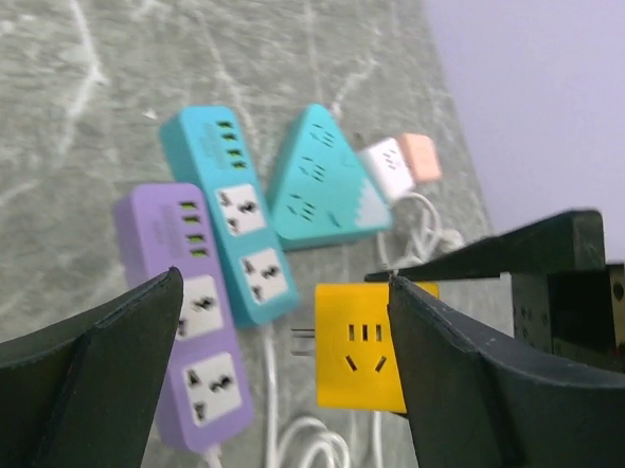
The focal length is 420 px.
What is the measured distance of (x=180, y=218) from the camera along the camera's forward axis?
0.840 ft

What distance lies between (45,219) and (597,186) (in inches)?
28.92

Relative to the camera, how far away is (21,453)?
0.066m

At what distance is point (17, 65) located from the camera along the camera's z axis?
23.6 centimetres

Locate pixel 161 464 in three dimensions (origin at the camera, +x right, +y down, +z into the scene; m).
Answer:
(-0.090, 0.137, 0.241)

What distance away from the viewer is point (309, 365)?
13.61 inches

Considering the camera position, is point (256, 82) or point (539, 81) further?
point (539, 81)

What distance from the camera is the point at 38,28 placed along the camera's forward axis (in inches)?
9.81

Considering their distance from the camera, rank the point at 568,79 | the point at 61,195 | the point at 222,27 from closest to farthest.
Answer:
the point at 61,195 → the point at 222,27 → the point at 568,79

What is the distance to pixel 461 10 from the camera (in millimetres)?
740

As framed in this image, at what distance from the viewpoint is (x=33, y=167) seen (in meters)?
0.229

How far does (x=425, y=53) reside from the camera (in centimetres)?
70.9

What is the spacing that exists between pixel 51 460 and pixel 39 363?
0.019m

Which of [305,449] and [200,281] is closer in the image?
[200,281]

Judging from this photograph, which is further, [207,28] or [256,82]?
[256,82]

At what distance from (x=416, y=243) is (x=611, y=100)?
0.435m

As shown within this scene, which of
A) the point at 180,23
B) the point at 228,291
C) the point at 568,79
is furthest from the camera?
the point at 568,79

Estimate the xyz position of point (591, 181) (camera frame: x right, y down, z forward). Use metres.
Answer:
(0.438, -0.082, 0.656)

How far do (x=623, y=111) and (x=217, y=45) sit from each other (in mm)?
602

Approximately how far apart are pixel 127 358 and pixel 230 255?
0.175 metres

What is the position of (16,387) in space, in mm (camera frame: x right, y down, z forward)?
(-46, 24, 63)

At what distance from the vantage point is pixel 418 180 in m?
0.450

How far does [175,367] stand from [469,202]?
583 mm
